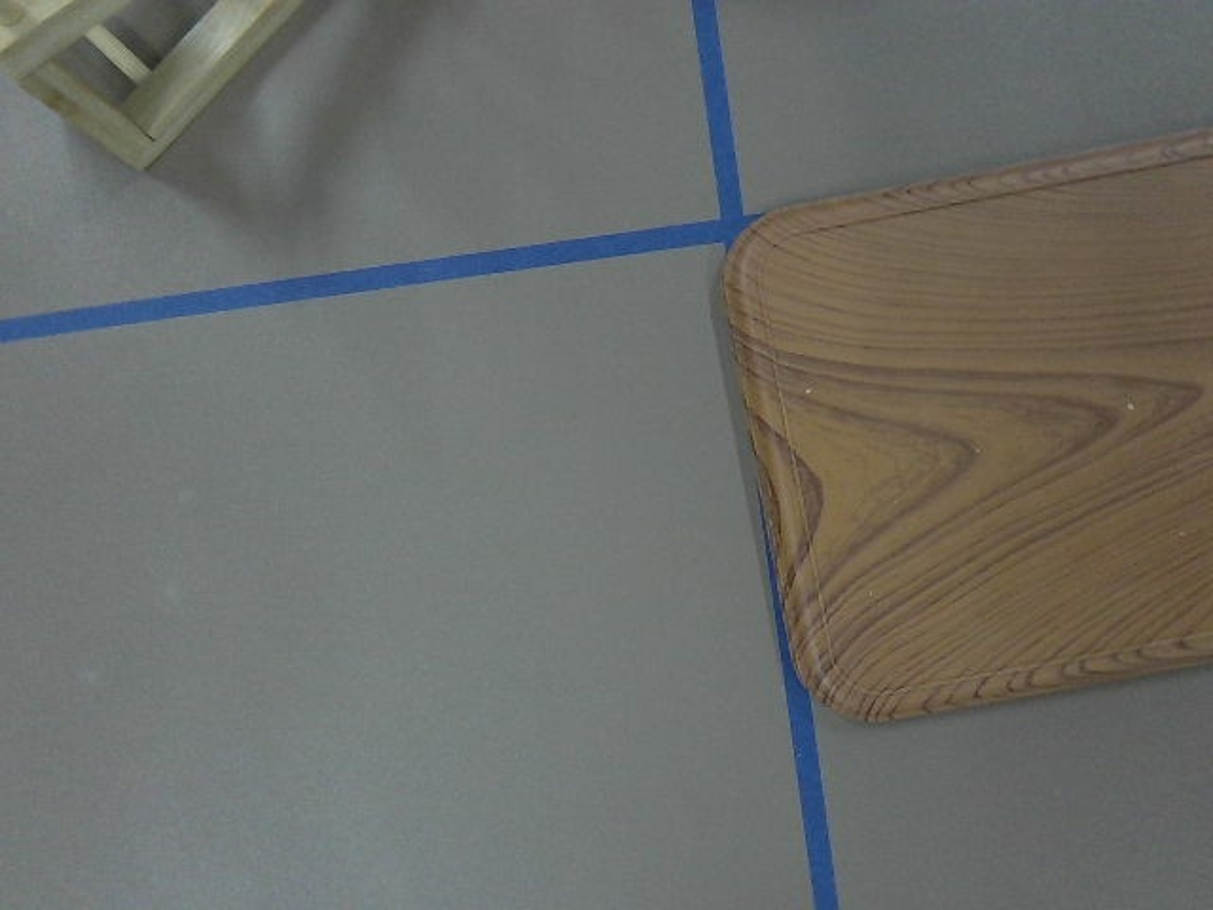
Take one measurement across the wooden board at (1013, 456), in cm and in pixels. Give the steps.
Actual size ≈ 21.0 cm
Opposite edges: (962, 180), (1056, 688)
Size in the image = √((1056 − 962)² + (688 − 180)²) = 517 px
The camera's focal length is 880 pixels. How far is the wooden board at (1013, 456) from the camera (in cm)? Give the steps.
Distance = focal length × actual size ÷ size in the image = 880 × 21.0 ÷ 517 = 35.7 cm
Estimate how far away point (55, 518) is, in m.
0.38
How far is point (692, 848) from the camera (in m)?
0.37
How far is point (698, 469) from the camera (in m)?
0.37
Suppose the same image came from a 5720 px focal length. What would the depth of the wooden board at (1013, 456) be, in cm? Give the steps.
Distance = focal length × actual size ÷ size in the image = 5720 × 21.0 ÷ 517 = 232.3 cm
